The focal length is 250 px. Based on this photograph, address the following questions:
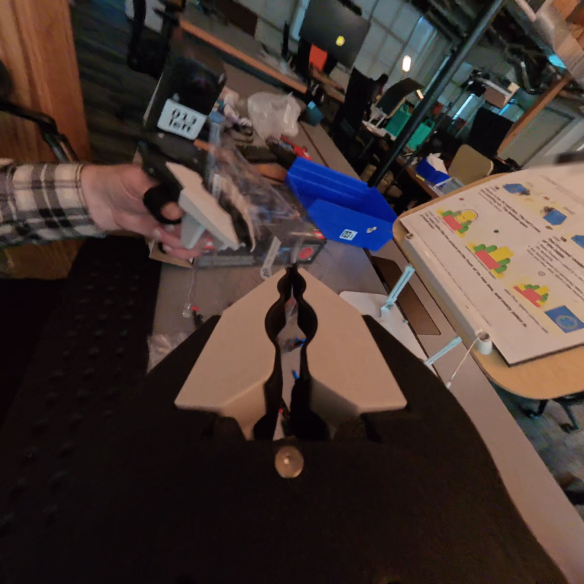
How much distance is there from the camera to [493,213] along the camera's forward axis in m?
0.394

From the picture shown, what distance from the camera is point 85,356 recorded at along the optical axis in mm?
251

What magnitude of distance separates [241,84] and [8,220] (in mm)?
1312

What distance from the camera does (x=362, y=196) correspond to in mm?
797

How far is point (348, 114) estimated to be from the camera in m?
2.450

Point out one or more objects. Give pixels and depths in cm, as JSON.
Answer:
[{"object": "instruction sheet", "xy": [493, 262], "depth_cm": 35.5}]

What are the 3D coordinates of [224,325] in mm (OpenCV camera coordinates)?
(-25, 12, 90)

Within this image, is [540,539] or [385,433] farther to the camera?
[540,539]

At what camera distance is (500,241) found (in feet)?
1.202

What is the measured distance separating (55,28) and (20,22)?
74mm

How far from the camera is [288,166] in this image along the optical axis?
749 millimetres

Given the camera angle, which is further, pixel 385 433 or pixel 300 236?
pixel 300 236

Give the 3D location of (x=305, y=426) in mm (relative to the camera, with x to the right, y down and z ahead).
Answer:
(17, 176, 320)

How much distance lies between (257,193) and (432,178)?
2.277m

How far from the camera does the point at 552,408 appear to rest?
194.4 centimetres

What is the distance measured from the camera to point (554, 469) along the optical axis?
1.533 meters

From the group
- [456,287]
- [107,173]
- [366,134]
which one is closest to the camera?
[107,173]

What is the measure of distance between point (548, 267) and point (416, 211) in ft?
0.664
